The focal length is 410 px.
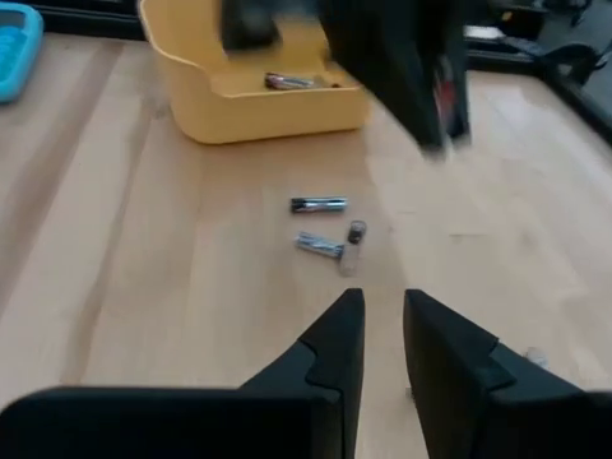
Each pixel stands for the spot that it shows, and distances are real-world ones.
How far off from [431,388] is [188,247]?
0.219 metres

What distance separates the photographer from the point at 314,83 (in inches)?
17.44

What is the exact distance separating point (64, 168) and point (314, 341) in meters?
0.306

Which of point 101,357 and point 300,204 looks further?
point 300,204

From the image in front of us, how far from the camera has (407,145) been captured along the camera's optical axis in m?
0.387

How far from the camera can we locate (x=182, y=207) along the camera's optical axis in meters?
0.300

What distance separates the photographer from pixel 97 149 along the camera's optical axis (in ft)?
1.101

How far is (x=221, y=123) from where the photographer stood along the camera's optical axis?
332mm

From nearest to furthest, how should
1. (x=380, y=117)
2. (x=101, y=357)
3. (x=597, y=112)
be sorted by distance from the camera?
(x=101, y=357), (x=380, y=117), (x=597, y=112)

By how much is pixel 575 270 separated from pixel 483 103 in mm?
255

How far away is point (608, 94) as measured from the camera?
8.728 ft

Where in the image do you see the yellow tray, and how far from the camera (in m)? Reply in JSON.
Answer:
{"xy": [212, 109], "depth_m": 0.321}

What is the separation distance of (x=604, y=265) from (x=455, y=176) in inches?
5.46

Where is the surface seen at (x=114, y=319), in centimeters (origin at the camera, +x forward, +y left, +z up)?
(23.3, 10.4, -4.9)

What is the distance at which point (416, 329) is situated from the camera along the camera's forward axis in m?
0.090

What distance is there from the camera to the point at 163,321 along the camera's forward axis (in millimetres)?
235

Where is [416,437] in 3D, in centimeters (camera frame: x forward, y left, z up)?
(19.8, -5.5, -10.4)

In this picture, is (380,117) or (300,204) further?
(380,117)
